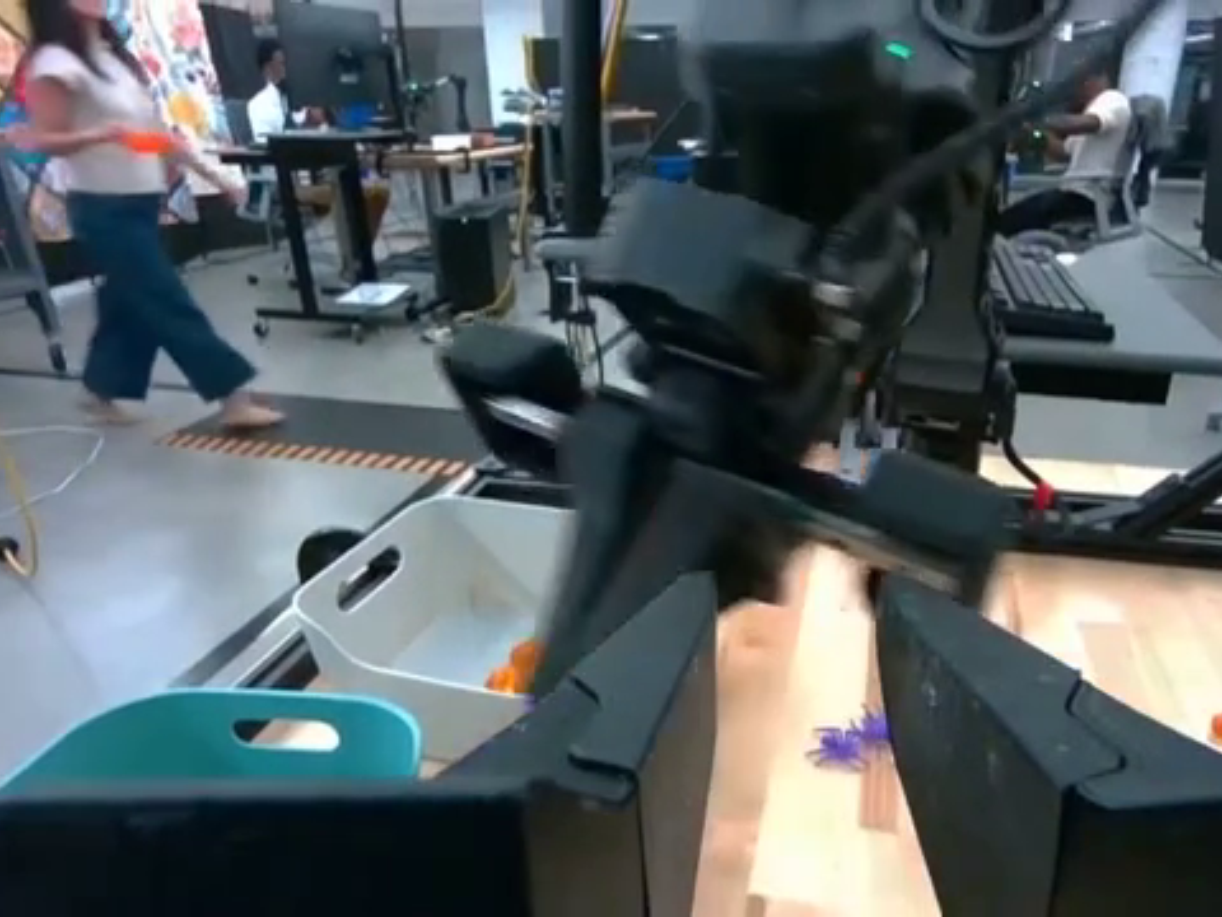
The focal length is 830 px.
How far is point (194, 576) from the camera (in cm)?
214.8
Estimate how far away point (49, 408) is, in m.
3.227
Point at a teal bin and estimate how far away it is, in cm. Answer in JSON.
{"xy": [166, 737], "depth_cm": 34.3}
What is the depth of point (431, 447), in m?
2.918
